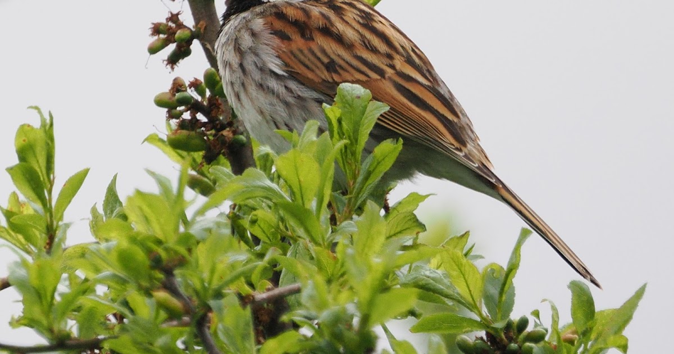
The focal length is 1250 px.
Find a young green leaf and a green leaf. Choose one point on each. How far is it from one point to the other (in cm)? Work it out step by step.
Young green leaf: at (447, 324), depth ≈ 34.6 cm
Green leaf: at (245, 191), depth ≈ 33.5 cm
Difference in the image plane ≈ 6.7 cm
Depth difference = 34.6 − 33.5 = 1.1 cm
Straight-line distance = √(difference in the image plane² + depth difference²) = √(6.7² + 1.1²) = 6.8 cm
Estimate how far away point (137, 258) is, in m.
0.294
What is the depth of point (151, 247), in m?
0.296
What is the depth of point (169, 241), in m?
0.303
